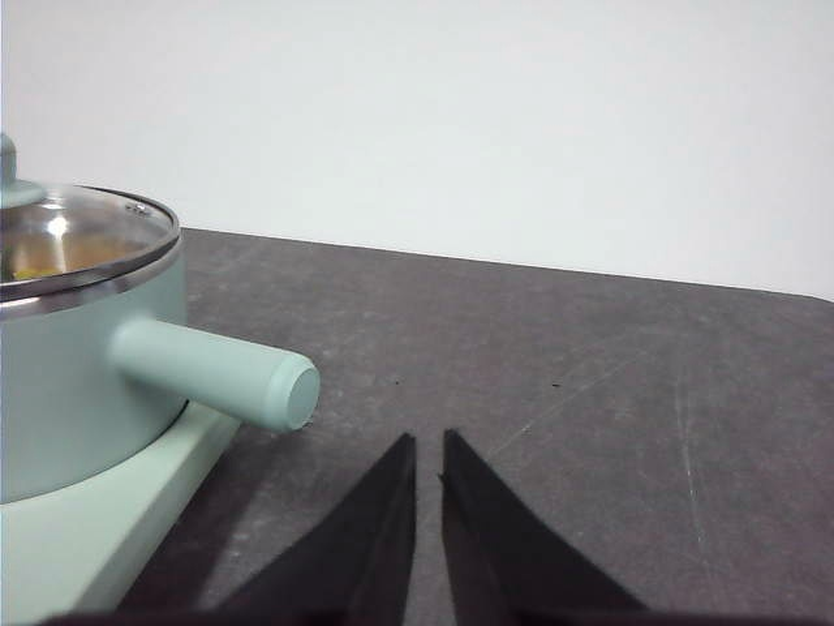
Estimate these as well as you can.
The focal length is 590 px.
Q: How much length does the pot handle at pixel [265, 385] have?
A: 3.4 in
